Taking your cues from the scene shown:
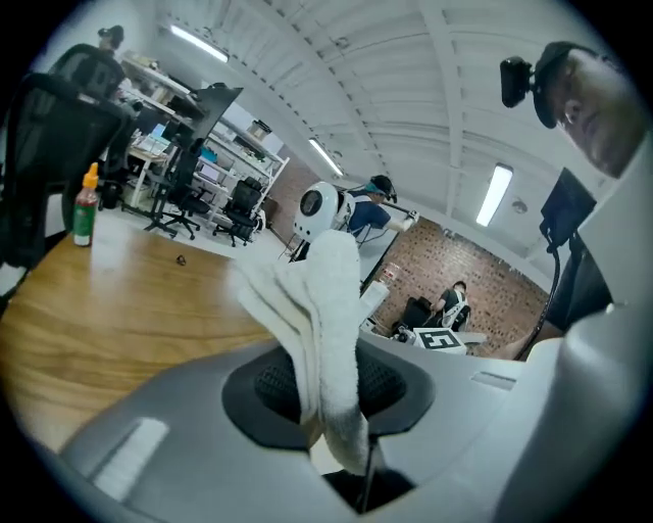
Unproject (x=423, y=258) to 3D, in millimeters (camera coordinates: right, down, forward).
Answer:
(1853, -5, 2643)

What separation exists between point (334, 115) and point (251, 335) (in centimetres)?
340.7

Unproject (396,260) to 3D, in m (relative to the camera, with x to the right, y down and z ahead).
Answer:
(1.401, 0.035, 2.923)

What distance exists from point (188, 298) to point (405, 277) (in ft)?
10.118

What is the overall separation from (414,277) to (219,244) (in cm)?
336.0

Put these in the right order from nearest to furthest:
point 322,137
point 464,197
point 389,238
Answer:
point 389,238
point 464,197
point 322,137

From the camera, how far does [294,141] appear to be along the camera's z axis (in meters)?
3.403

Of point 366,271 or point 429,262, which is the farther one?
point 429,262

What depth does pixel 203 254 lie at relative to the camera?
44.8 centimetres

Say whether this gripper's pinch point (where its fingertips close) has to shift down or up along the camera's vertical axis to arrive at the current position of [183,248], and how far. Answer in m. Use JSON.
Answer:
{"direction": "up", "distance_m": 0.087}

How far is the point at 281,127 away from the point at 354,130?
2082mm

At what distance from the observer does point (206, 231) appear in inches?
83.36

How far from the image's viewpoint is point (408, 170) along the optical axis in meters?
2.502

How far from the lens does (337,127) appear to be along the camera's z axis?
98.58 inches

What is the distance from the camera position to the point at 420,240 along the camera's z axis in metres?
2.755

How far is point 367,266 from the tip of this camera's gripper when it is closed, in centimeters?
152.3

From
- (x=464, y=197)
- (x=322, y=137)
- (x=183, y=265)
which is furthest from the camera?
(x=322, y=137)

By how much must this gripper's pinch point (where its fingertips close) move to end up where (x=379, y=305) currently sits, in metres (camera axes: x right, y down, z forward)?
(0.972, 0.814, 2.603)

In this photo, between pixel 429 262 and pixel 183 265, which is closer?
pixel 183 265

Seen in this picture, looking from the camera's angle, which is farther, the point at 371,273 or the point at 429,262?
the point at 429,262

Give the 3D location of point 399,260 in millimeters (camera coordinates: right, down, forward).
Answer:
(1451, 35, 2887)

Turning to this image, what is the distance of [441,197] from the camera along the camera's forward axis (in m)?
2.505

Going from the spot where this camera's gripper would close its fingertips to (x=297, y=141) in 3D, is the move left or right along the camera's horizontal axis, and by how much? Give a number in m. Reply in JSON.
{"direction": "left", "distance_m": 0.756}

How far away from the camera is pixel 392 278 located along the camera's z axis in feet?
8.649

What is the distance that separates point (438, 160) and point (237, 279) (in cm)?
290.8

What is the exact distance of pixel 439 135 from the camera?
1.416m

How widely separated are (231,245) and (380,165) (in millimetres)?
3195
